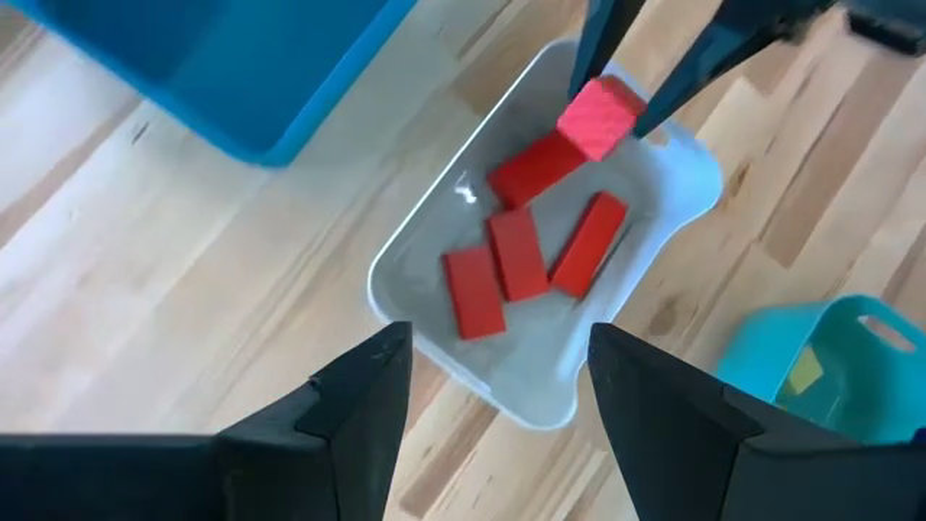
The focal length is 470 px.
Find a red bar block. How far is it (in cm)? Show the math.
Position in the image: (551, 158)
Edge pixels: (523, 151), (549, 188)
Size in pixels = √((549 − 523)² + (188 − 151)²) = 45 px
Actual size ≈ 2.9 cm
Distance from the camera = focal length × actual size / size in pixels = 470 × 2.9 / 45 = 30.3 cm
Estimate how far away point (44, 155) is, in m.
0.280
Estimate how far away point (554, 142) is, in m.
0.310
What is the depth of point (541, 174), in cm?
30.9
